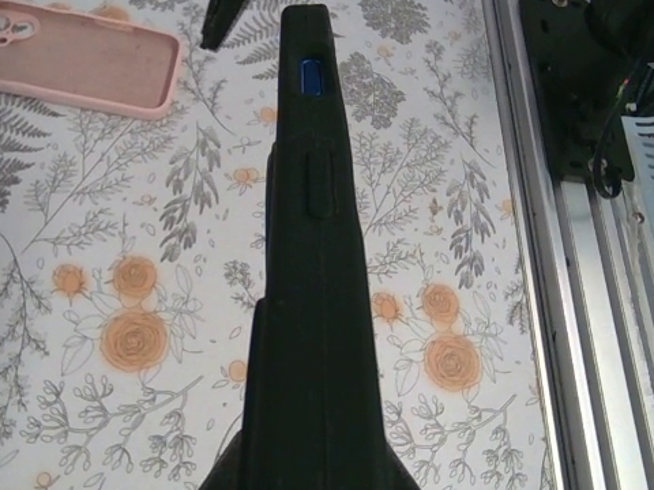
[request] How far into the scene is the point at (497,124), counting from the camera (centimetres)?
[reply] 49
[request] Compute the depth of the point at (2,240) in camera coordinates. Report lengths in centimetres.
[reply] 36
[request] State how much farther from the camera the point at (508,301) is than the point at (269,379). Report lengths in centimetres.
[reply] 36
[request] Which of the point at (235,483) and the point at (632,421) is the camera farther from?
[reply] point at (632,421)
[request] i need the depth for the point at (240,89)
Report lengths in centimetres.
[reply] 45
